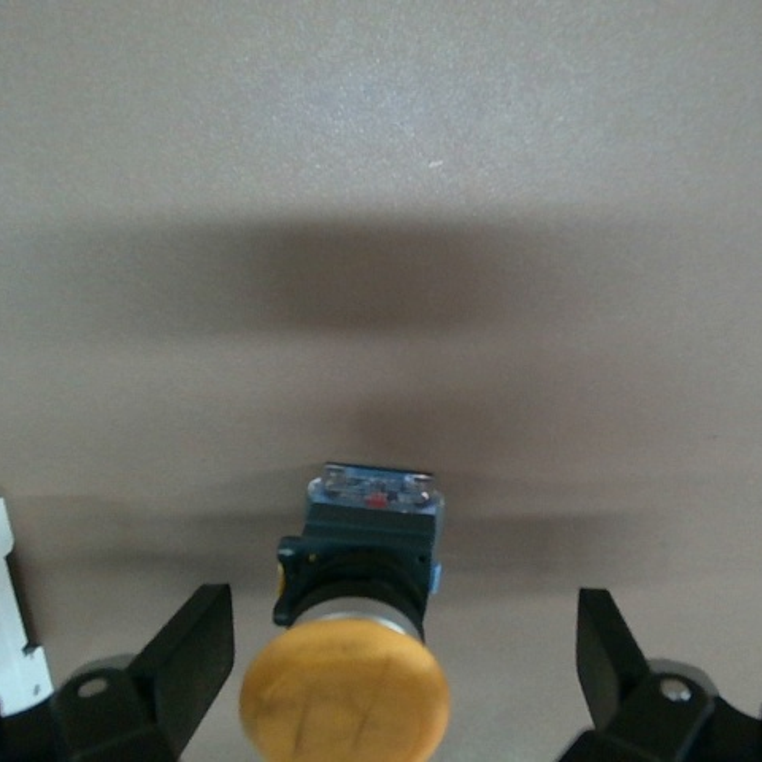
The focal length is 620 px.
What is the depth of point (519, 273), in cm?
16.7
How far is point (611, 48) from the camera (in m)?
0.152
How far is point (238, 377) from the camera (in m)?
0.170
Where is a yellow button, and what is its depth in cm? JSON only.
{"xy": [340, 689], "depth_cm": 11.0}
